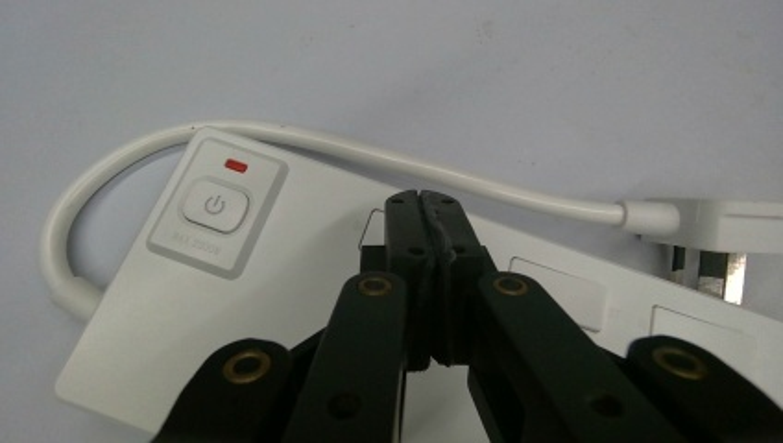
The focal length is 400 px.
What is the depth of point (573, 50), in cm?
17.8
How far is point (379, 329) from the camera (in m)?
0.062
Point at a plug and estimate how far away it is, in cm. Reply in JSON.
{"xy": [730, 227], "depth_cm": 11.9}
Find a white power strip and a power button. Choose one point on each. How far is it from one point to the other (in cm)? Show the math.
White power strip: at (231, 274), depth ~ 11.3 cm
Power button: at (216, 203), depth ~ 11.7 cm
Gap across the image ~ 2.1 cm
Depth gap = 11.7 - 11.3 = 0.4 cm
Distance = sqrt(gap across the image**2 + depth gap**2) = sqrt(2.1**2 + 0.4**2) = 2.1 cm
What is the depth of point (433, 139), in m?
0.160
